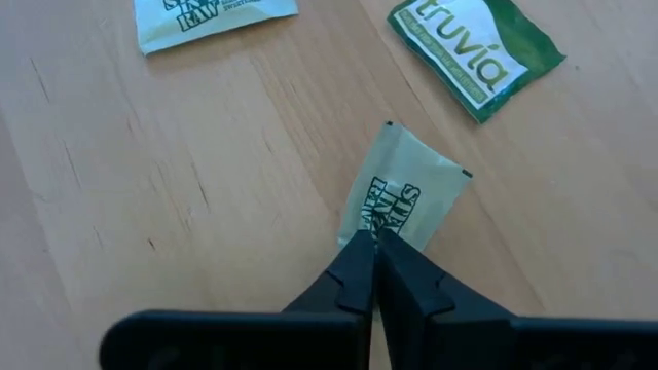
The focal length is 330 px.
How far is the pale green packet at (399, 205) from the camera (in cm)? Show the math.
Real span ≈ 3.1 cm
Endpoints: (356, 176), (436, 230)
Apparent span = √((436 - 356)² + (230 - 176)²) = 97 px
Depth = focal length × real span / apparent span = 330 × 3.1 / 97 = 10.5 cm
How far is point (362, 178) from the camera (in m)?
0.111
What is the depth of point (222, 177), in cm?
11.5
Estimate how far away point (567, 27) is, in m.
0.115
